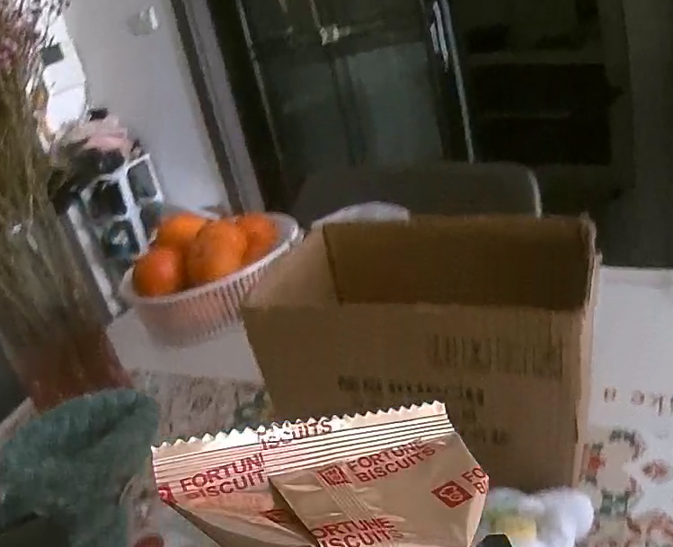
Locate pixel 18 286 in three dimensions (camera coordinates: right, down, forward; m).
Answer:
(-0.318, -0.004, 0.493)

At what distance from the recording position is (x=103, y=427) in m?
0.154

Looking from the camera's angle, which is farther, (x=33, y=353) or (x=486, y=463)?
(x=33, y=353)

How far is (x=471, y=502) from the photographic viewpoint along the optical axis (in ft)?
0.328

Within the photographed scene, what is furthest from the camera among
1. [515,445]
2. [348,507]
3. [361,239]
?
[361,239]

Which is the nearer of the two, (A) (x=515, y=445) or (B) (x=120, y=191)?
(A) (x=515, y=445)

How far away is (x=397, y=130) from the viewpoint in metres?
1.703

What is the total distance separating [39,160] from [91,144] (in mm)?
1537

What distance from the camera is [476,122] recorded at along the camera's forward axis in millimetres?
1613

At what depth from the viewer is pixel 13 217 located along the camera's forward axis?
477 mm

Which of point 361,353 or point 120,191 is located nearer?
point 361,353

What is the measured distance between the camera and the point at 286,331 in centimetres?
37.6

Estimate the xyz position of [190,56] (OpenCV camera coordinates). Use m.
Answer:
(-0.487, -0.758, 1.743)

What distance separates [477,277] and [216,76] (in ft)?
5.255

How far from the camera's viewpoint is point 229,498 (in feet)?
0.322

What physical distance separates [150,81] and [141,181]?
0.383 meters

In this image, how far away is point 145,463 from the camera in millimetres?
146

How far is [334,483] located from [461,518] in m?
0.026

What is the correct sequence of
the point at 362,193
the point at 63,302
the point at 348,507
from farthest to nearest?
the point at 362,193 > the point at 63,302 > the point at 348,507

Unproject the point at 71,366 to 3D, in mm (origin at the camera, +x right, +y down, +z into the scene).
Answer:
(-288, 88, 547)

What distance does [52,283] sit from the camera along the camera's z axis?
1.709 ft

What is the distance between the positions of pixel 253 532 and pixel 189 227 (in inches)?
29.38

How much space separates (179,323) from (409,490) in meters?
0.615
